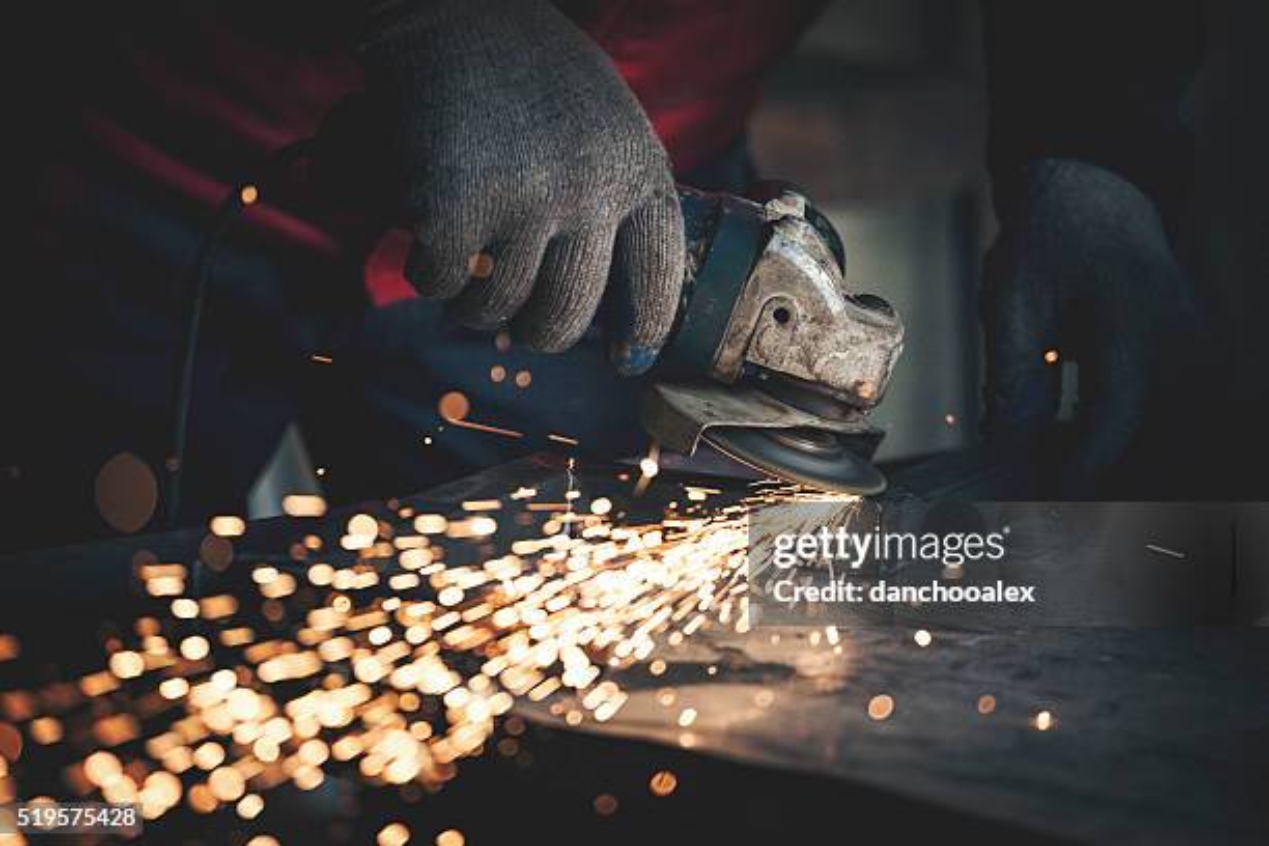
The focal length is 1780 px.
[INFO] larger camera distance the spot at pixel <1180, 368> or the grinder disc: The spot at pixel <1180, 368>.
[INFO] the grey knit glove near <1081, 309> camera range: 1127 mm.
[INFO] estimated depth of the spot at pixel <38, 716>: 743 mm.
